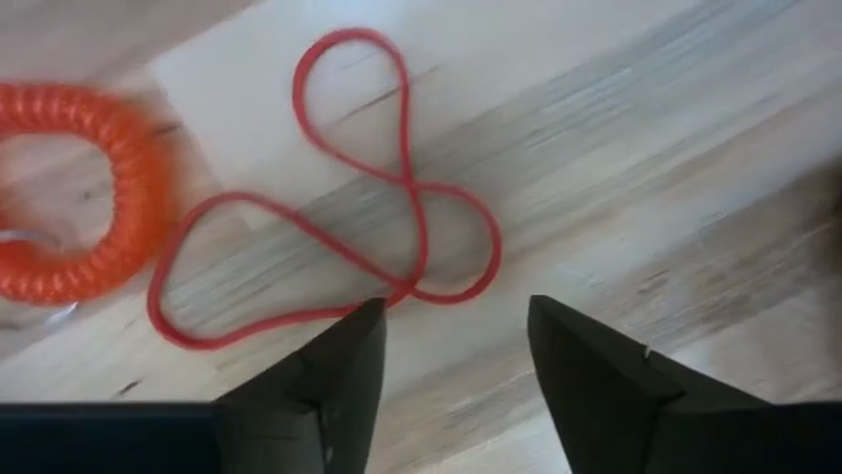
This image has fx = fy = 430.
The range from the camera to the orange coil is 99 millimeters.
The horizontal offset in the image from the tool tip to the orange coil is 99 millimeters to the left.
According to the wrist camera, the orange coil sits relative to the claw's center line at 13 millimeters up.
